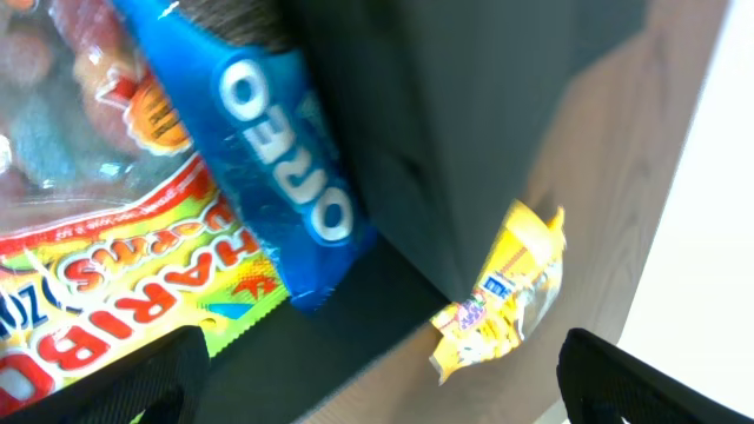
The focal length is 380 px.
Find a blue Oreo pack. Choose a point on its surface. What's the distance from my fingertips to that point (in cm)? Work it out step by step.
Where the fingertips would meet: pixel (376, 347), depth: about 9.5 cm
Blue Oreo pack: pixel (239, 90), depth: about 10.7 cm
Ahead = object depth - fingertip depth = 10.7 - 9.5 = 1.2 cm
Right of the fingertips: about -3.8 cm
Down from the fingertips: about -6.8 cm
Straight-line distance = sqrt(ahead^2 + right^2 + down^2) = sqrt(1.2^2 + (-3.8)^2 + (-6.8)^2) = 7.9 cm
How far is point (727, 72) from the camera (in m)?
0.36
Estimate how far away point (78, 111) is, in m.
0.10
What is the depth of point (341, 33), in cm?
9.9
